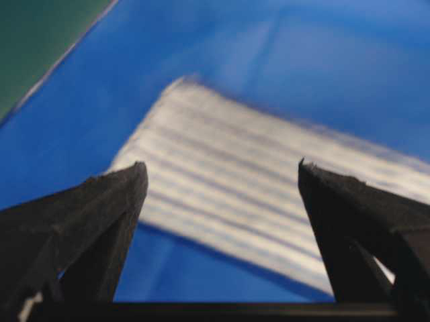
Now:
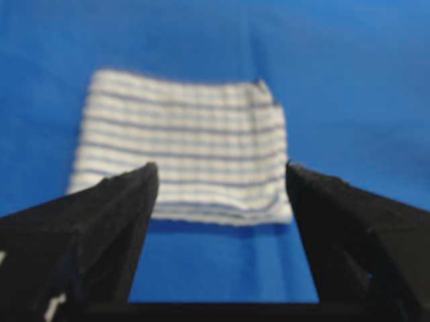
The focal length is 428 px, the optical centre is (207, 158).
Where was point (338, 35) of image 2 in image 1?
out of view
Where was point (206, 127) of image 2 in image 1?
out of view
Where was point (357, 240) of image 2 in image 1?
on the gripper
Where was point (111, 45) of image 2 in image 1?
[382, 111]
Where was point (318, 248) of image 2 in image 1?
on the gripper
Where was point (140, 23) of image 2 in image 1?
[418, 94]
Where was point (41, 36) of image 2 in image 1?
[305, 79]
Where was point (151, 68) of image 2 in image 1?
[427, 150]
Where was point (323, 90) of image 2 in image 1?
out of view
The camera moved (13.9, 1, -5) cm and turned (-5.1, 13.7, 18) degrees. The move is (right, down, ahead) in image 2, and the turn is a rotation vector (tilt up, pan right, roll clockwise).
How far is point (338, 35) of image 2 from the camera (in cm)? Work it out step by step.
Match in image 1: out of view, so can't triangulate
Estimated depth ≈ 48.4 cm
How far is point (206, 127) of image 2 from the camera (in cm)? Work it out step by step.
Match in image 1: out of view, so can't triangulate
Estimated depth ≈ 40.0 cm
